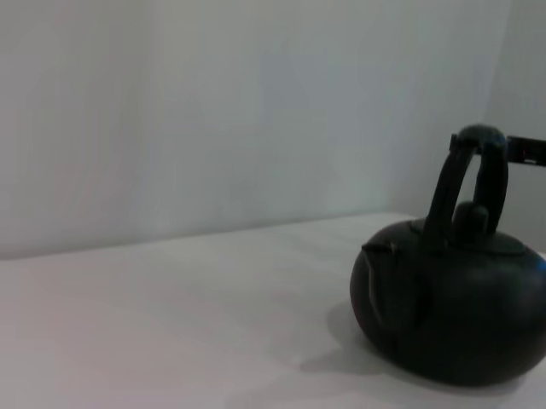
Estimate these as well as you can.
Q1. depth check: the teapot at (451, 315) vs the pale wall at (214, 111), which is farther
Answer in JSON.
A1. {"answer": "pale wall"}

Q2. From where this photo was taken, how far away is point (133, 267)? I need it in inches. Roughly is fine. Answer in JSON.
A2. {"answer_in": 18}

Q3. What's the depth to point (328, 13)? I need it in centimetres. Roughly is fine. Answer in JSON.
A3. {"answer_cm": 58}

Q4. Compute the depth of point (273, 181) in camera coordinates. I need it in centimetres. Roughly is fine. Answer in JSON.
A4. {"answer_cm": 62}

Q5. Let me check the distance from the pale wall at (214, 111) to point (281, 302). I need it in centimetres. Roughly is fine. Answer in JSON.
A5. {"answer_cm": 21}

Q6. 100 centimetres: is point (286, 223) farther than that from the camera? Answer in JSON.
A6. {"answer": false}

